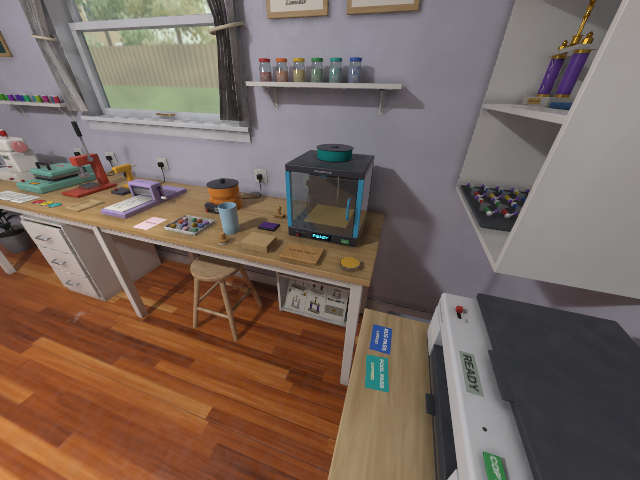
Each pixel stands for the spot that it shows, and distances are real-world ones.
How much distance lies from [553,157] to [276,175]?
1.25 metres

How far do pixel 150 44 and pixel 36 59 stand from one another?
218.1 cm

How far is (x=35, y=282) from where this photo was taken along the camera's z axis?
1.93 m

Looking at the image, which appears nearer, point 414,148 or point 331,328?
point 414,148

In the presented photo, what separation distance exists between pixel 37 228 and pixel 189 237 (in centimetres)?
122.3

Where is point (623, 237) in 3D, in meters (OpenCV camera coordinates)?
(0.640, -0.005, 0.520)

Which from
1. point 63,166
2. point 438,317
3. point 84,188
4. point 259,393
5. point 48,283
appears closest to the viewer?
point 438,317

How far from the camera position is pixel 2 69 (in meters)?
1.74

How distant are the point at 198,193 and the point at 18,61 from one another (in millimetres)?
1543

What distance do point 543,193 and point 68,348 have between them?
2.29 meters

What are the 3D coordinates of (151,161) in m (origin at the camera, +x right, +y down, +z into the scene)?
(-1.183, -0.551, 1.731)

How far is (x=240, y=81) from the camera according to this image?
1.21 metres

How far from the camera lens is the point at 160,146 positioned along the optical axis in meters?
1.64

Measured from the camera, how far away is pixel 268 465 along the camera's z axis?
1.02m

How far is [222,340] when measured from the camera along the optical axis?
4.987 ft

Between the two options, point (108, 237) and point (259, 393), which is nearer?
point (259, 393)

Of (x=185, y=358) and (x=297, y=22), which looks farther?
(x=185, y=358)

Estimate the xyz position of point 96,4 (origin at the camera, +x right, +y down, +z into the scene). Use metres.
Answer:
(-2.902, -3.058, 3.200)

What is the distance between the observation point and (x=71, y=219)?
127.7 centimetres

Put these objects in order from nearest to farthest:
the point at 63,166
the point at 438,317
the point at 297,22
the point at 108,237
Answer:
the point at 438,317 < the point at 297,22 < the point at 108,237 < the point at 63,166

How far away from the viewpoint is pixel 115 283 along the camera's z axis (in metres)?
1.81

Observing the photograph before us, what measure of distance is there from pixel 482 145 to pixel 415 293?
923 millimetres

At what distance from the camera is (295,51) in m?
1.14
